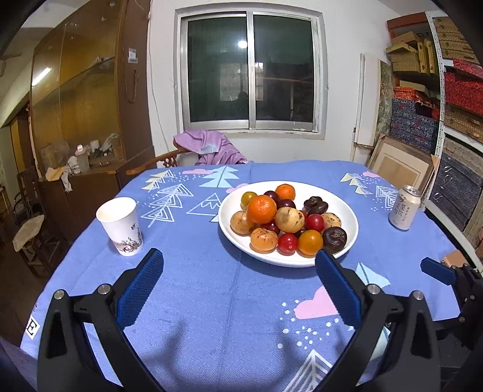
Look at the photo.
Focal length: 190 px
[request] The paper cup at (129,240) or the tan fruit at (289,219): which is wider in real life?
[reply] paper cup
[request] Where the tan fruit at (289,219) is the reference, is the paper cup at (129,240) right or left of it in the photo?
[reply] left
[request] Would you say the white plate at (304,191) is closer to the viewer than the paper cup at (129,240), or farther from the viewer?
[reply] farther
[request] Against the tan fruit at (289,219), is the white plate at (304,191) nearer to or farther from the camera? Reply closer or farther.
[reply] farther
